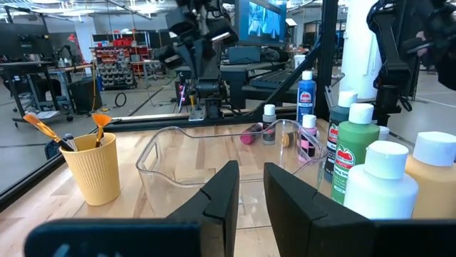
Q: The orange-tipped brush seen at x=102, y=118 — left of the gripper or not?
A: yes
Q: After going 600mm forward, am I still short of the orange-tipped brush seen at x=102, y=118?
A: no
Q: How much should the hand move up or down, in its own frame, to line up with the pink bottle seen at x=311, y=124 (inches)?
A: down 4.0
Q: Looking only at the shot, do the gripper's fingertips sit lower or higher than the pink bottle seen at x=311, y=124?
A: lower
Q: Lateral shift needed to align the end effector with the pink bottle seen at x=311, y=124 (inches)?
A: right 6.4
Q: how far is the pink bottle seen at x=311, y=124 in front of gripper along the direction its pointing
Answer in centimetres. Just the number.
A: 37.6
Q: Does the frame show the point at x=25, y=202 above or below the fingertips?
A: below
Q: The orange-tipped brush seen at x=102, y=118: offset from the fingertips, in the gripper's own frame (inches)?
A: left 8.7 / down 2.2 / forward 10.3
